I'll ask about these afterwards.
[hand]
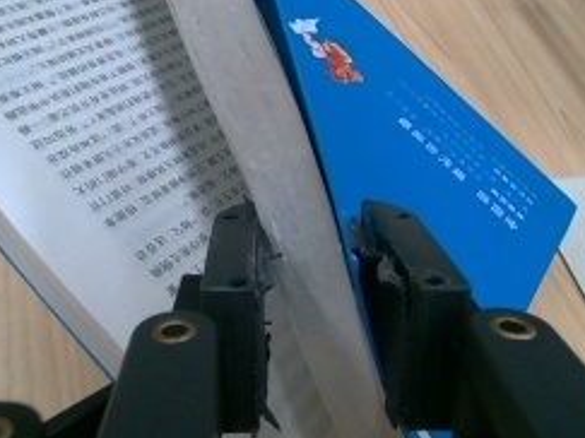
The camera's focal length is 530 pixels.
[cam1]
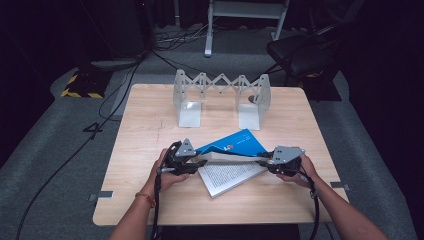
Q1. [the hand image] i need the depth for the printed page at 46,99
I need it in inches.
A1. 6.5

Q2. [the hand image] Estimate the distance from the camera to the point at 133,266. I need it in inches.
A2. 5.9

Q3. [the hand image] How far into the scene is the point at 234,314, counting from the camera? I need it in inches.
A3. 3.0

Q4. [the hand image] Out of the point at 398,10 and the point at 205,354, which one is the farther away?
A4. point at 398,10

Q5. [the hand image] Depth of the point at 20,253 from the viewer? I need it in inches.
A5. 5.7

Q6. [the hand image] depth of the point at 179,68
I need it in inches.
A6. 7.6

